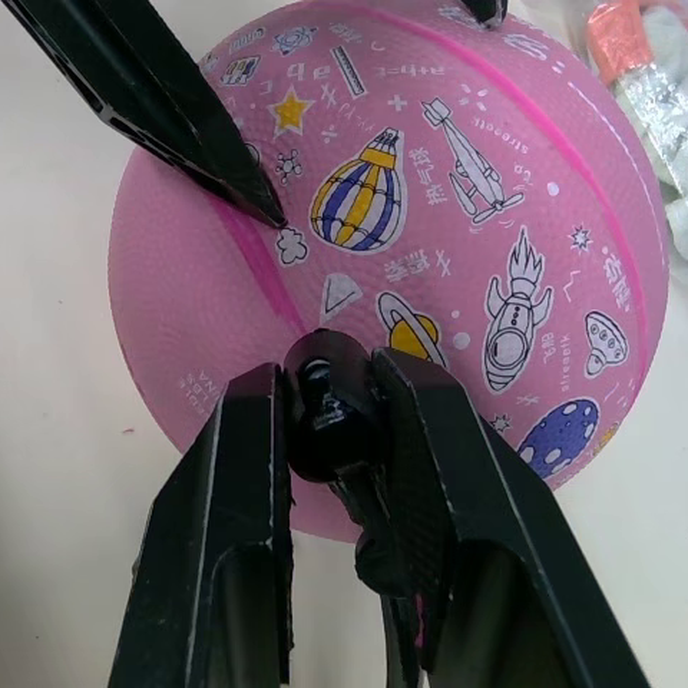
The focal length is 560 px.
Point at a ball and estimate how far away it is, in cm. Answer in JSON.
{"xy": [462, 178], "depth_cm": 10.7}
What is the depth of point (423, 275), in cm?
10.6
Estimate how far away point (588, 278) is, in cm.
11.0
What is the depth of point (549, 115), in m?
0.11
